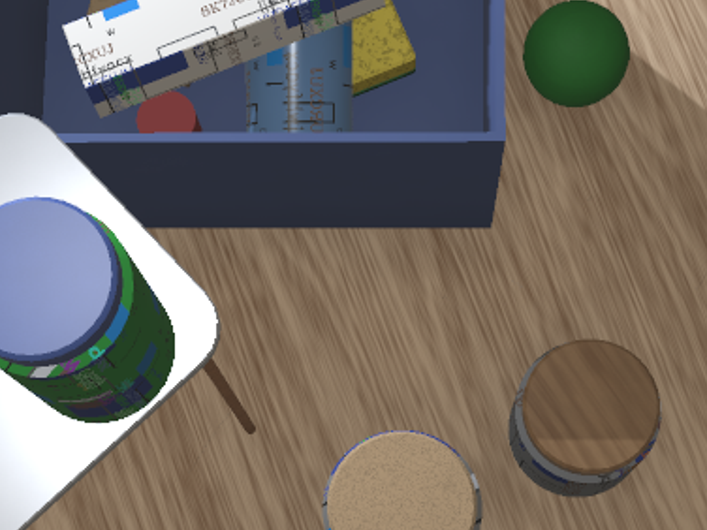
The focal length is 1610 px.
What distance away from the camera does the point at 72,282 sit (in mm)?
604

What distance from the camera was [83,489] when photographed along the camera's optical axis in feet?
3.315

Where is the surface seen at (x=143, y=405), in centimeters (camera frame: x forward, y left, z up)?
(71.9, 9.4, -6.3)

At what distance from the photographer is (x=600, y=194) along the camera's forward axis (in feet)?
3.432

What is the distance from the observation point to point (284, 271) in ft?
3.417

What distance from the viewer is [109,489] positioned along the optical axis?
39.75 inches

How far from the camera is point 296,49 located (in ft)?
3.200

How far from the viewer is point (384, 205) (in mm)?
997

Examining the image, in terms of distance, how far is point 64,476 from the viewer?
0.723 meters

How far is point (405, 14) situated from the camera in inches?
42.51
